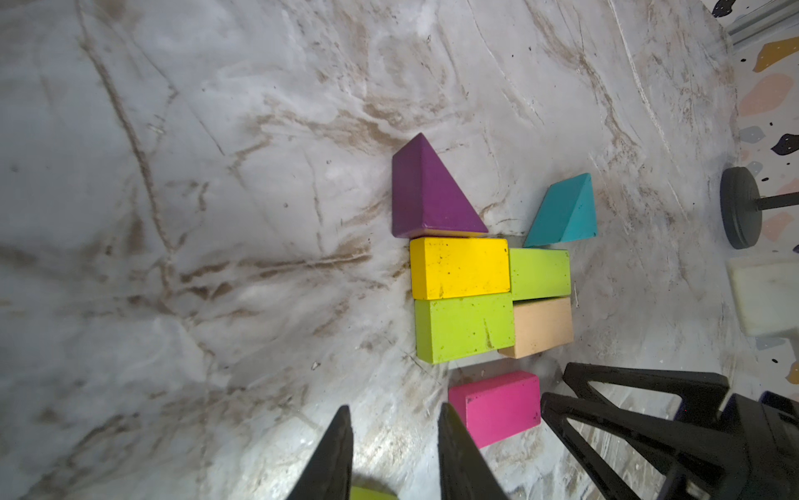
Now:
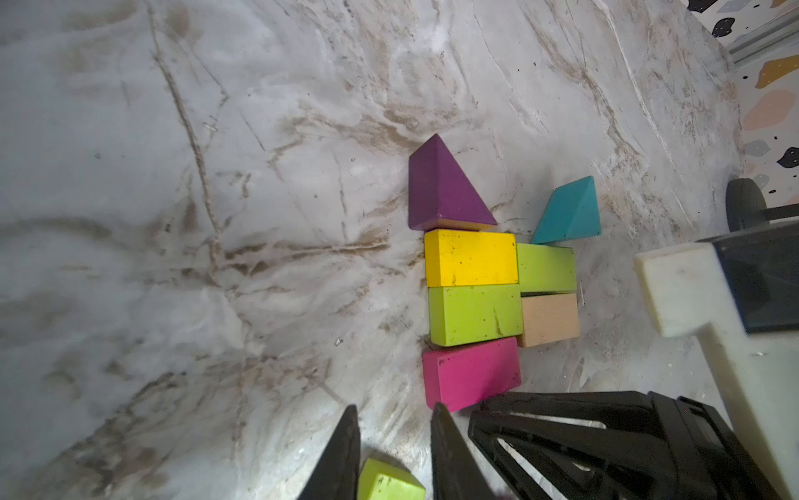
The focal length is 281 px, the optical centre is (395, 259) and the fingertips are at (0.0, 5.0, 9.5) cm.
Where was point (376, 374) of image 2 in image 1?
[358, 396]
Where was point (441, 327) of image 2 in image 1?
[428, 344]
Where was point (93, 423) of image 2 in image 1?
[27, 481]
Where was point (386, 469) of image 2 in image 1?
[371, 494]
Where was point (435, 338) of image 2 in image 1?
[421, 355]
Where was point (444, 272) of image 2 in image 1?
[431, 285]
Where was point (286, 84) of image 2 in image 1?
[248, 76]
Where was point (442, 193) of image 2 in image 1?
[428, 201]
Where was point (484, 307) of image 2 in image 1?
[473, 320]
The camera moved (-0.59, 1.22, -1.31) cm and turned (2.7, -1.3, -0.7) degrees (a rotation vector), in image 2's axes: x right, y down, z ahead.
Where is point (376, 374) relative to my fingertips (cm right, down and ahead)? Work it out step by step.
Match in image 1: (358, 396)
Lens distortion: small
With the camera's turn undone = (358, 396) rotated by (-2.7, 1.3, 0.7) degrees = (362, 412)
Disparity in y = 412 - 374 = 38 px
Pixels from centre = 412 - 259 = 153 px
Depth = (focal length · move down - pixels from centre · move ahead) / disparity = (281 · 1.22 - 153 · (-1.31)) / 38 = (342.82 - (-200.43)) / 38 = 543.25 / 38 = 14.3 cm
Right of the camera ≈ -1.0 cm
Down from the camera ≈ 5.5 cm
From the fingertips = (right, down, depth) - fingertips = (-1.0, 5.5, 14.3) - (0.0, 5.0, 9.5) = (-1.0, 0.5, 4.8) cm
Between the fingers? no
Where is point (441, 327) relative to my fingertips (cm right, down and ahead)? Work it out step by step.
Match in image 1: (428, 344)
Lens distortion: small
With the camera's turn undone = (428, 344) rotated by (-2.7, 1.3, 0.7) degrees = (434, 359)
Disparity in y = 359 - 327 = 32 px
Pixels from centre = 359 - 259 = 100 px
Depth = (focal length · move down - pixels from centre · move ahead) / disparity = (281 · 1.22 - 100 · (-1.31)) / 32 = (342.82 - (-131)) / 32 = 473.82 / 32 = 14.8 cm
Right of the camera ≈ 2.4 cm
Down from the camera ≈ 3.4 cm
From the fingertips = (right, down, depth) - fingertips = (2.4, 3.4, 14.8) - (0.0, 5.0, 9.5) = (2.4, -1.6, 5.3) cm
Between the fingers? no
